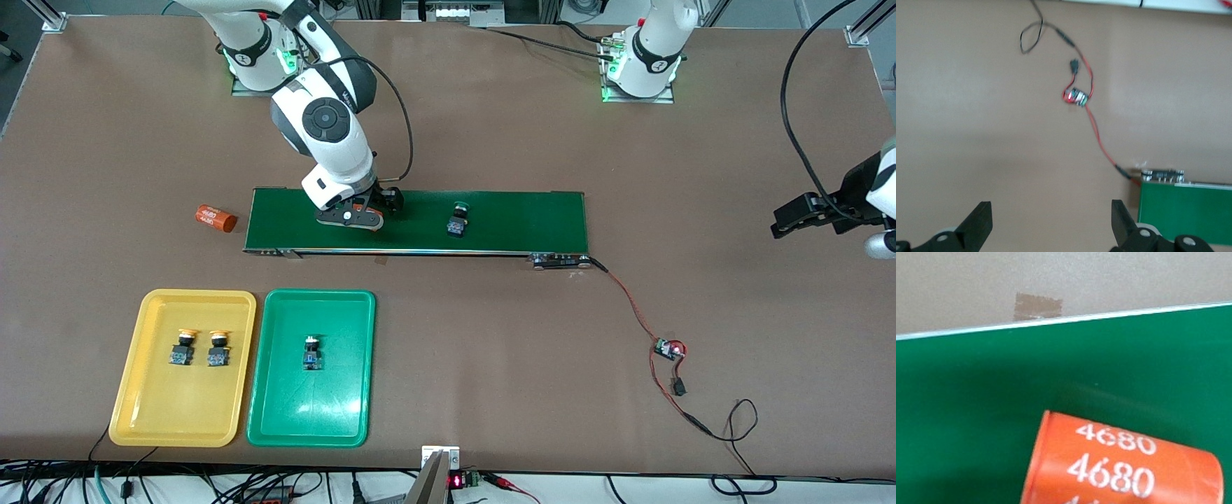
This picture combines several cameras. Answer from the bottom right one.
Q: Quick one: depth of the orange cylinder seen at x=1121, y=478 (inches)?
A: Approximately 6.5 in
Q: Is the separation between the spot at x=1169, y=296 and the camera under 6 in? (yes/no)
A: No
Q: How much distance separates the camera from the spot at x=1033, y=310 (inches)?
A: Approximately 10.4 in
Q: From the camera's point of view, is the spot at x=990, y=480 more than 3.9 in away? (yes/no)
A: Yes
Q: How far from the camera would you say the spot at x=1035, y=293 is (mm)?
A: Approximately 263 mm
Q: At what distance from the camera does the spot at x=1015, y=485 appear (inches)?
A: Approximately 8.3 in
